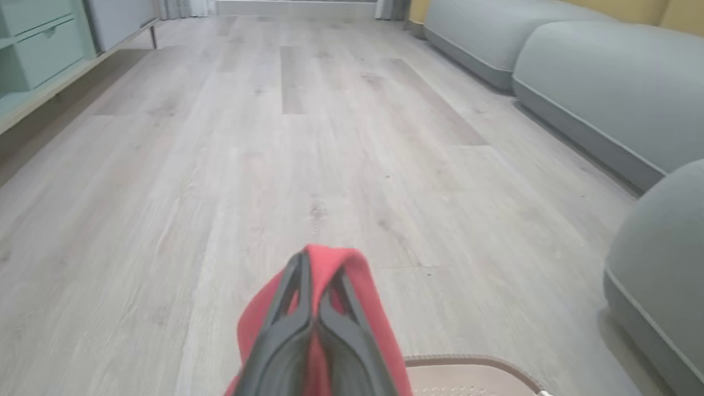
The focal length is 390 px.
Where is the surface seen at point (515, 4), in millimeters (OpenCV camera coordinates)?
(786, -941, 1967)

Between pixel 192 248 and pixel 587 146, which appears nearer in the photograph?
pixel 192 248

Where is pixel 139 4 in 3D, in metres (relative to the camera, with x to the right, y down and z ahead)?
(-1.111, -1.012, 1.973)

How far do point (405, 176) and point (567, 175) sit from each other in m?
0.522

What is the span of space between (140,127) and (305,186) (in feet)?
2.459

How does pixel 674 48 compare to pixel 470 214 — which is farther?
pixel 674 48

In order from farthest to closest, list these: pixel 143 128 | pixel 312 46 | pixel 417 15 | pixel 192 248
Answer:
pixel 417 15 → pixel 312 46 → pixel 143 128 → pixel 192 248

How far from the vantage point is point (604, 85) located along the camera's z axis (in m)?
1.274

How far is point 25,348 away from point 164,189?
0.533m

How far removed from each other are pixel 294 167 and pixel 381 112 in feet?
1.934

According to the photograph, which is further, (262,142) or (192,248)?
(262,142)

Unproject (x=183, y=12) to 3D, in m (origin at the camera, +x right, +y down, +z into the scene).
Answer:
(-1.450, -1.591, 3.278)

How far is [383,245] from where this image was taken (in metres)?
0.920

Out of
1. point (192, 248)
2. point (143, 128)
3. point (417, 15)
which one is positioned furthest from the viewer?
point (417, 15)

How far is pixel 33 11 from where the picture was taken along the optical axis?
110.6 centimetres

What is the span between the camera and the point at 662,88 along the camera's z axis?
1.084 metres

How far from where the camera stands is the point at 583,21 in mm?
1619

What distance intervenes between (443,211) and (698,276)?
1.883 feet

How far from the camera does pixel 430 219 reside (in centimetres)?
102.5

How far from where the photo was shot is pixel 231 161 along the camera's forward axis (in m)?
1.226

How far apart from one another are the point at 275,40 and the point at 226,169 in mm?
1923

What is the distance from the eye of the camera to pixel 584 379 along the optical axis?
654 millimetres

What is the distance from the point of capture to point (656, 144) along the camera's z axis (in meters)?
1.081
